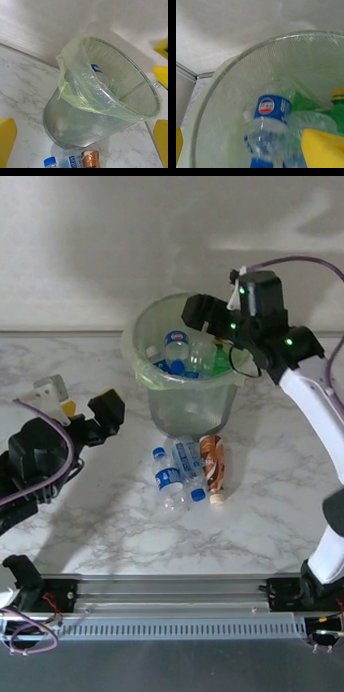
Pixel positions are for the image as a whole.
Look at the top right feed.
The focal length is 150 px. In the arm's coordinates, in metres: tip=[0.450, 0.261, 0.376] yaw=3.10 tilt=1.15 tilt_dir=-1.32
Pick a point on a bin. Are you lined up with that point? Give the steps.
Bin: pixel (230, 100)
Where the gripper would land if it went straight down: (303, 161)
Error right in the image ≈ -0.099 m
Error up in the image ≈ 0.104 m
Image right, in the arm's axes = (cos(yaw), sin(yaw)) = (cos(3.10), sin(3.10)) = (-0.999, 0.042)
Image up, in the arm's axes = (-sin(yaw), cos(yaw)) = (-0.042, -0.999)
Move = error right × image right + error up × image up = -0.099 × (-0.999, 0.042) + 0.104 × (-0.042, -0.999) = (0.095, -0.108) m
New position = tip + move = (0.450, 0.261) + (0.095, -0.108) = (0.545, 0.153) m
Distance to move = √(0.095² + (-0.108)²) = 0.144 m
Lined up (within 0.02 m)? 0.144 ≥ 0.02, so no
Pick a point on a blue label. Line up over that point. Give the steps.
Blue label: pixel (271, 115)
Where the gripper would land if it went straight down: (303, 161)
Error right in the image ≈ -0.024 m
Error up in the image ≈ 0.059 m
Image right, in the arm's axes = (cos(yaw), sin(yaw)) = (cos(3.10), sin(3.10)) = (-0.999, 0.042)
Image up, in the arm's axes = (-sin(yaw), cos(yaw)) = (-0.042, -0.999)
Move = error right × image right + error up × image up = -0.024 × (-0.999, 0.042) + 0.059 × (-0.042, -0.999) = (0.021, -0.060) m
New position = tip + move = (0.450, 0.261) + (0.021, -0.060) = (0.471, 0.201) m
Distance to move = √(0.021² + (-0.060)²) = 0.064 m
Lined up before moving (within 0.02 m)? 0.064 ≥ 0.02, so no
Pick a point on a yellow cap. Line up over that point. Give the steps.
Yellow cap: pixel (342, 92)
Where the gripper would land if it went straight down: (303, 161)
Error right in the image ≈ 0.076 m
Error up in the image ≈ 0.095 m
Image right, in the arm's axes = (cos(yaw), sin(yaw)) = (cos(3.10), sin(3.10)) = (-0.999, 0.042)
Image up, in the arm's axes = (-sin(yaw), cos(yaw)) = (-0.042, -0.999)
Move = error right × image right + error up × image up = 0.076 × (-0.999, 0.042) + 0.095 × (-0.042, -0.999) = (-0.080, -0.092) m
New position = tip + move = (0.450, 0.261) + (-0.080, -0.092) = (0.370, 0.169) m
Distance to move = √((-0.080)² + (-0.092)²) = 0.122 m
Lined up before moving (within 0.02 m)? 0.122 ≥ 0.02, so no
